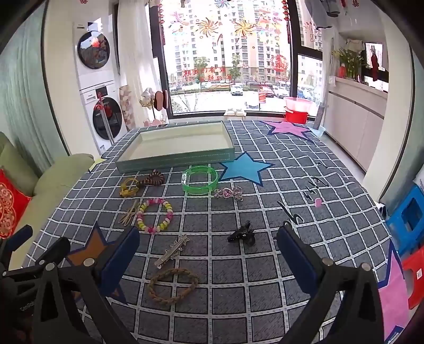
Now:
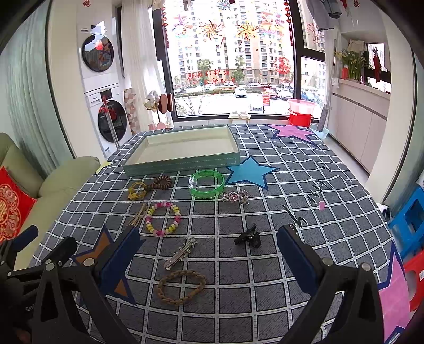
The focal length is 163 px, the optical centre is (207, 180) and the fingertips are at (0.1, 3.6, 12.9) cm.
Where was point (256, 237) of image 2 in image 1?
[250, 235]
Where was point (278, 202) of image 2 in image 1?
[274, 199]
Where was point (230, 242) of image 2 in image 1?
[224, 239]
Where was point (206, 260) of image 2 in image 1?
[198, 259]
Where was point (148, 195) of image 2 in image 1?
[140, 191]
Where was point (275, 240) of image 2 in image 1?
[270, 237]
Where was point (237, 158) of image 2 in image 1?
[231, 154]
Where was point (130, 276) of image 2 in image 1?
[121, 275]
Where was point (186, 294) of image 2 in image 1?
[178, 294]
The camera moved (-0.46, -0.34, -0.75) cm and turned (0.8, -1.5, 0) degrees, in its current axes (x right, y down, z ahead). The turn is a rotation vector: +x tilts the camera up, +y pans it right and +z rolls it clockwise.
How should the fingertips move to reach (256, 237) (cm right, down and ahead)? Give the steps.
In image 1: (250, 235)
Lens distortion: small
Without the rotation = (250, 235) rotated by (-0.8, 1.5, 0) degrees = (255, 238)
Parallax in x = 255 - 256 = -1 px, too small to triangulate
Depth: about 20.6 cm
Right of the camera: about 6.6 cm
Down from the camera: about 7.8 cm
From the fingertips = (right, down, depth) - fingertips = (6.6, 7.8, 20.6) - (0.1, 3.6, 12.9) = (6.5, 4.2, 7.7) cm
Between the fingers? no
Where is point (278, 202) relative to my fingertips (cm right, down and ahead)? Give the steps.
In image 1: (274, 199)
Lens distortion: small
Without the rotation = (274, 199) rotated by (-0.8, 1.5, 0) degrees = (279, 202)
Parallax in x = 279 - 278 = 1 px, too small to triangulate
Depth: about 26.9 cm
Right of the camera: about 12.7 cm
Down from the camera: about 4.0 cm
From the fingertips = (right, down, depth) - fingertips = (12.7, 4.0, 26.9) - (0.1, 3.6, 12.9) = (12.6, 0.4, 14.0) cm
Between the fingers? no
